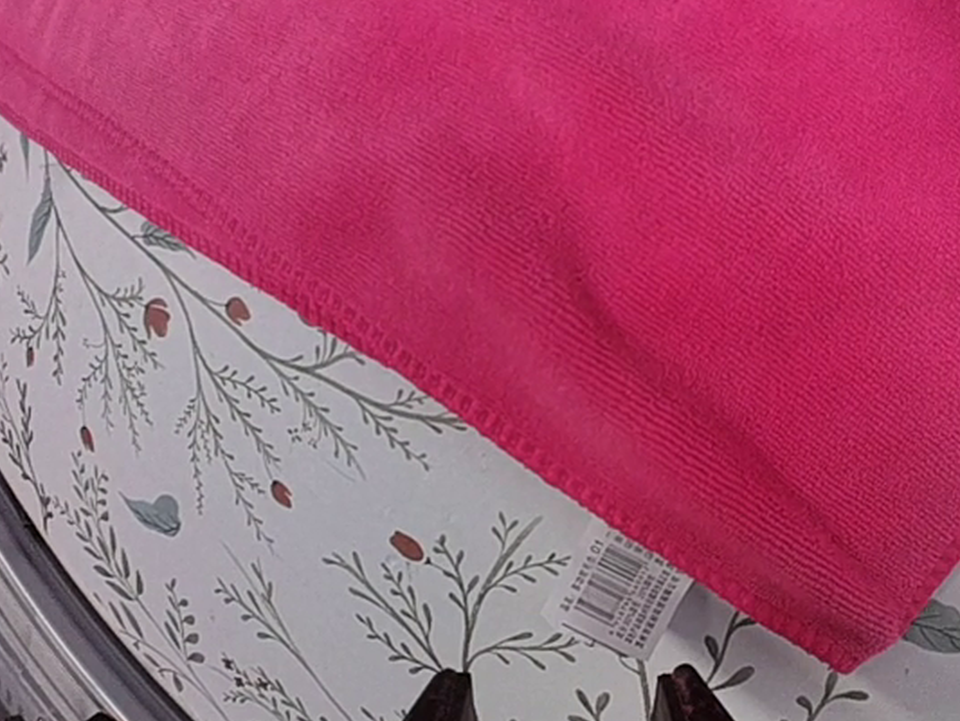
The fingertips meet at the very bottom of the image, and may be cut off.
Input: How much up or down, in tool terms, separates the jaws' aim from the pink towel at <751, 235>?
Output: Up: 6.6 centimeters
Input: Identify whether the pink towel at <751, 235> is left or right of the gripper in the image.
Output: Right
Input: How far is the small barcode sticker at <618, 595> in front of your fingers, counting only the direction they point?
Output: 2.7 centimeters
Input: How much lateral travel brings the tool tip in line with the small barcode sticker at <618, 595>?
Output: Right: 1.1 centimeters
Input: Along the tool's pointing axis, how far past the tip is the pink towel at <751, 235>?
Output: 4.4 centimeters
